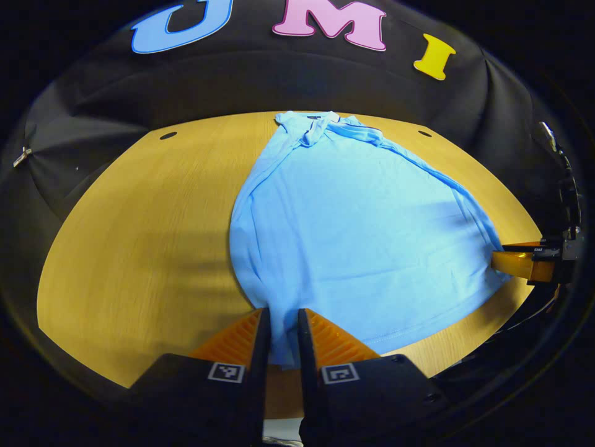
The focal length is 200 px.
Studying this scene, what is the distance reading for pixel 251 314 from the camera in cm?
12.5

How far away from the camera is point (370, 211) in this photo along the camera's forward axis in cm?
22.4

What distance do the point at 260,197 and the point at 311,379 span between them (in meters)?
0.211

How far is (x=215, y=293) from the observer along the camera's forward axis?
14.8cm

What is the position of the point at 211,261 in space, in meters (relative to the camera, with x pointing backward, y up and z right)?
(-0.169, -0.039, -0.079)

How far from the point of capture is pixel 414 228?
0.207 meters

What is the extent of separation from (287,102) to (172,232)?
0.553 meters

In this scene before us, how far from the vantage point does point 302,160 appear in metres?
0.296

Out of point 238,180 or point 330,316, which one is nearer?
point 330,316

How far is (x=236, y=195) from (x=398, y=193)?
0.214 meters

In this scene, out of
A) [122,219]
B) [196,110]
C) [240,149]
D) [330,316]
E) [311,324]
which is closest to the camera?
[311,324]

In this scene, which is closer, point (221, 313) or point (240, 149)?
point (221, 313)

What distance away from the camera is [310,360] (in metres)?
0.082

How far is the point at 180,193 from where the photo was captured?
0.237 metres

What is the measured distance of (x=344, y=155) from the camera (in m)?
0.314

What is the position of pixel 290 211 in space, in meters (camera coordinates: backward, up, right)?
(-0.219, 0.015, -0.008)
